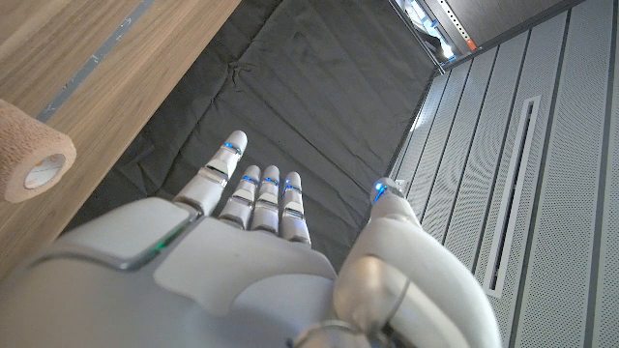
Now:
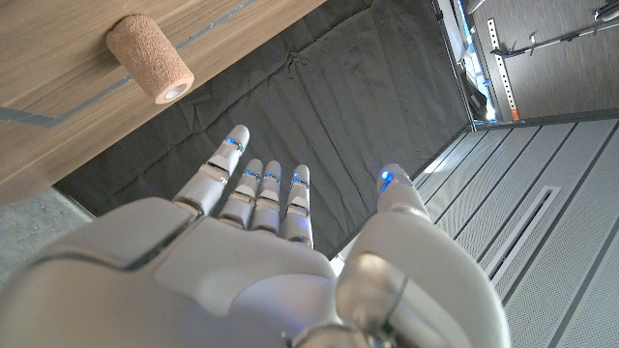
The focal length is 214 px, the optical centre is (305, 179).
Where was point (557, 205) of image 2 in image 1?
[544, 113]
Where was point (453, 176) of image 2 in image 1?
[435, 124]
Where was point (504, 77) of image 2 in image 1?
[449, 13]
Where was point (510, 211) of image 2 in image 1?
[502, 137]
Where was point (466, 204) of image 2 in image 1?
[458, 147]
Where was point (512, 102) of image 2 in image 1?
[464, 34]
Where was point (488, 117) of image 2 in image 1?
[447, 56]
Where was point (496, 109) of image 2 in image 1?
[452, 46]
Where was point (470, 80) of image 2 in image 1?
[418, 28]
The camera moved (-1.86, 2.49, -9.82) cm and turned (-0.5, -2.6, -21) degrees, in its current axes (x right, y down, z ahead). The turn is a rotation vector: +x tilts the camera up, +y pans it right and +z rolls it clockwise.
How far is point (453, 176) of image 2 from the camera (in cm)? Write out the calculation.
Match in image 1: (435, 124)
Lens distortion: small
Corrected for the turn = (435, 124) rotated by (0.5, 2.6, 21) degrees = (461, 174)
Disparity in x = 461 − 453 = 8 px, too small to triangulate
Depth ≈ 201.5 cm
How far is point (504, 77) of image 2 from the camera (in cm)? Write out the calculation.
Match in image 1: (449, 13)
Lens distortion: small, but non-square pixels can throw off triangulation
Depth ≈ 190.0 cm
